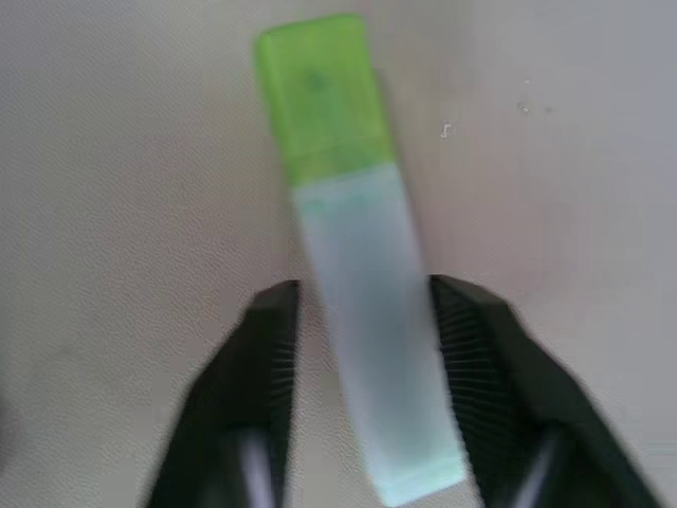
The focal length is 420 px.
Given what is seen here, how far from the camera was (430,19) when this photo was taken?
4.30 inches

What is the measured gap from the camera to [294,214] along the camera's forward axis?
10.5cm

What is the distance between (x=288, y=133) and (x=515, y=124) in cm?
6.5

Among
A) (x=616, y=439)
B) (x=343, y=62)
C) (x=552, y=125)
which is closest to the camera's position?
(x=616, y=439)

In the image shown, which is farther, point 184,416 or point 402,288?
point 402,288

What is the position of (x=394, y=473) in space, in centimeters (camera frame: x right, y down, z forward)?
(1.4, 5.0, 9.4)

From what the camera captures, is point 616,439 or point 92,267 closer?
point 616,439

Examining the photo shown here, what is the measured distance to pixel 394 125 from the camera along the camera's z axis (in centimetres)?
10.8

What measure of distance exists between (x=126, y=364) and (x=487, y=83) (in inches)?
4.69

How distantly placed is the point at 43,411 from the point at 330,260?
0.078m

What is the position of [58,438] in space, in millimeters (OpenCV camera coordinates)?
(-66, 45, 100)

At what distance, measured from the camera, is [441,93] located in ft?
0.362

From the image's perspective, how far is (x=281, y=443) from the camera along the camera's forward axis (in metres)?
0.069

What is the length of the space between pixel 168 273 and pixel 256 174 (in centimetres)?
3.3

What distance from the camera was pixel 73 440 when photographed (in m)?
0.100

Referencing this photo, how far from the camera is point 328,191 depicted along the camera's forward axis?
0.093 metres

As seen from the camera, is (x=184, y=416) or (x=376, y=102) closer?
(x=184, y=416)

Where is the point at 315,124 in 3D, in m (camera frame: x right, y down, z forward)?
(-0.003, -0.028, 0.092)

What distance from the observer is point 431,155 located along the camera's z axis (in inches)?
4.33

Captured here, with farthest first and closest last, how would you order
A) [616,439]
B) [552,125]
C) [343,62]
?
1. [552,125]
2. [343,62]
3. [616,439]

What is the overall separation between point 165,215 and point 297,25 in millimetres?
54

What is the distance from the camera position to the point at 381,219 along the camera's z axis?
9.5 cm

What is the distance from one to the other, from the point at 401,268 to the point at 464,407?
33 mm
